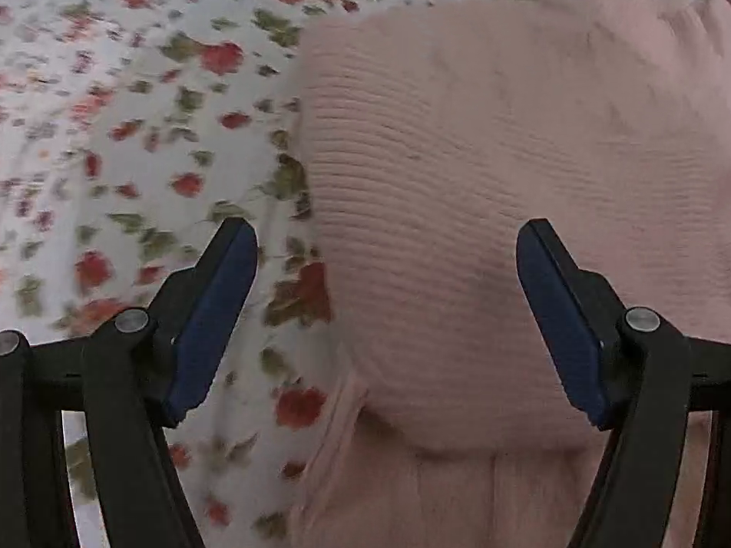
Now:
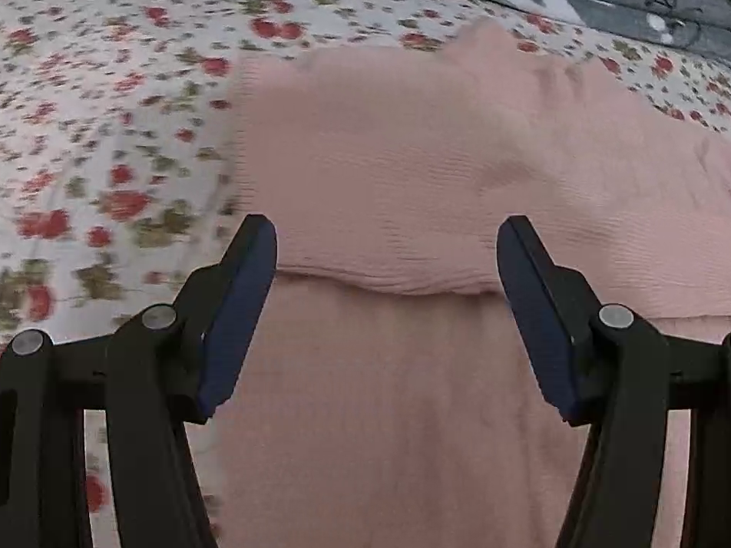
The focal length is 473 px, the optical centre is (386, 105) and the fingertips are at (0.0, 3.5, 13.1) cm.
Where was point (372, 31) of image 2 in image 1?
out of view
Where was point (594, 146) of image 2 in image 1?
out of view
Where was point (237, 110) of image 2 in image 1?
[263, 116]
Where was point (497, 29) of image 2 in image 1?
out of view
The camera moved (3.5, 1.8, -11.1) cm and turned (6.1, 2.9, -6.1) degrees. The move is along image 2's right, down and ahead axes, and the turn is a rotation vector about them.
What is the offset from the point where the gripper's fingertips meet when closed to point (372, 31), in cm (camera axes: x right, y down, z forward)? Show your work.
Match in image 1: out of view, so can't triangulate
Depth ≈ 37.8 cm
Right of the camera = (x - centre x) × depth / focal length = (372 - 386) × 37.8 / 473 = -1.1 cm
Down from the camera = (y - centre y) × depth / focal length = (31 - 105) × 37.8 / 473 = -5.9 cm
Offset = (right, down, depth) - fingertips = (-1.1, -5.9, 37.8) - (0.0, 3.5, 13.1) = (-1.1, -9.4, 24.7) cm
Is that point where the fingertips would close? no
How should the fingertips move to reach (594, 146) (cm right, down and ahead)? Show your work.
Match in image 1: out of view, so can't triangulate
Depth ≈ 30.7 cm
Right of the camera ≈ 14.6 cm
Down from the camera ≈ 2.9 cm
Offset = (right, down, depth) - fingertips = (14.6, 2.9, 30.7) - (0.0, 3.5, 13.1) = (14.6, -0.6, 17.6) cm
Is that point where the fingertips would close? no
